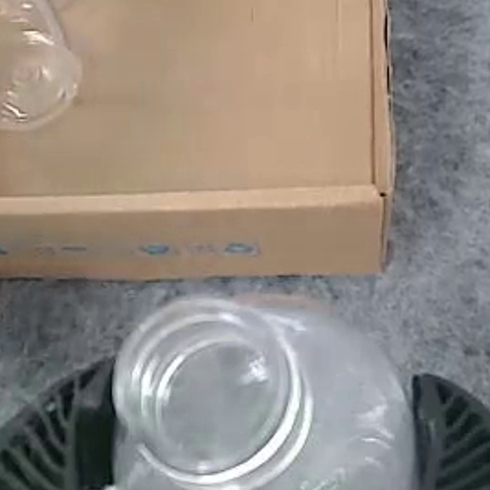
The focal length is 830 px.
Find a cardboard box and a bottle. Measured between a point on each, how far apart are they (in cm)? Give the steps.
Cardboard box: pixel (221, 147), depth: about 34.4 cm
Bottle: pixel (267, 450), depth: about 12.6 cm
Offset in the image plane: about 7.8 cm
Depth offset = 34.4 - 12.6 = 21.8 cm
Straight-line distance = sqrt(offset in the image plane^2 + depth offset^2) = sqrt(7.8^2 + 21.8^2) = 23.2 cm
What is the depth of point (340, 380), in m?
0.133
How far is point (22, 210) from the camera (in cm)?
26.1
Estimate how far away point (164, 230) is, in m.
0.269
